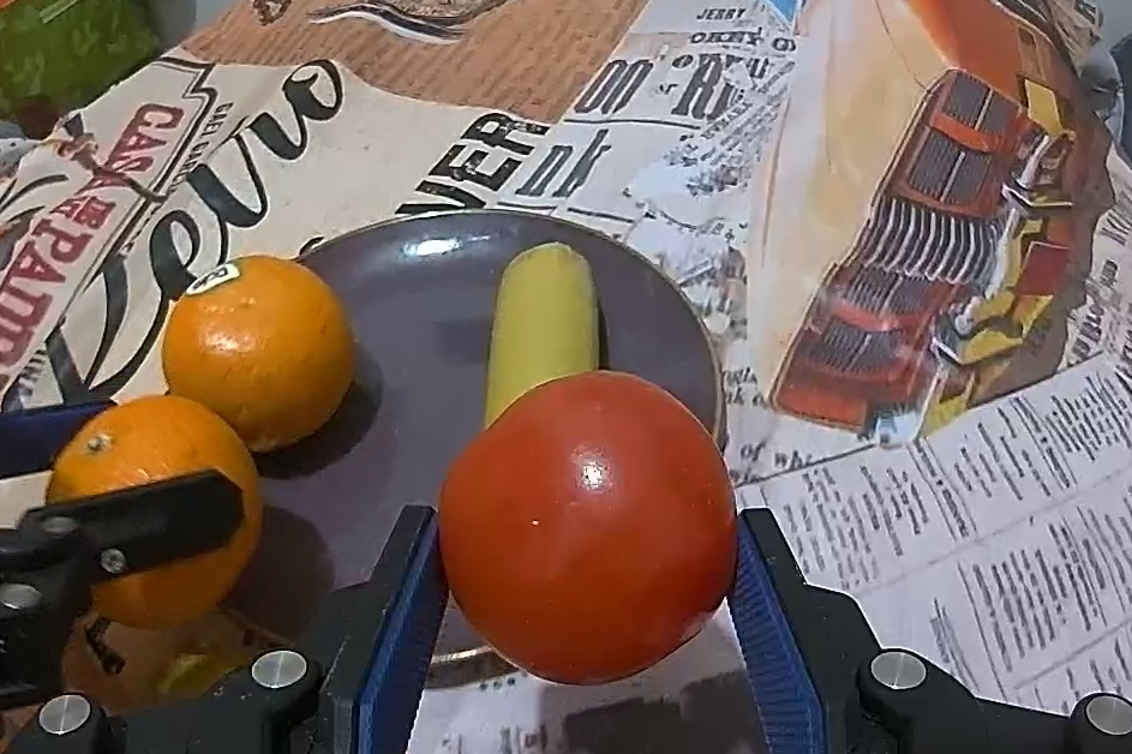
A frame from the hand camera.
[request] If the photo were rotated 90 degrees clockwise, would the orange at 258,341 appear above or below the red tomato at 586,515?
1) above
2) below
[reply] 1
[request] Which side edge of the image does the orange at 258,341 fail to be nearer to than the red tomato at 586,515, left or right?
1) left
2) right
[reply] 2
[request] Cutting a taut straight cable from the camera to each object, which object, the orange at 258,341 or the red tomato at 586,515, gets the shorter cable?
1) the red tomato
2) the orange
[reply] 1
[request] If rows were numbered upward starting from the bottom edge, which of the red tomato at 586,515 or the orange at 258,341 would be in a higher-numbered row?
1) the red tomato
2) the orange
[reply] 2
[request] Treating the image as a 2D array with row 0 at the bottom, is the orange at 258,341 in a higher-numbered row than the red tomato at 586,515?
1) yes
2) no
[reply] 1
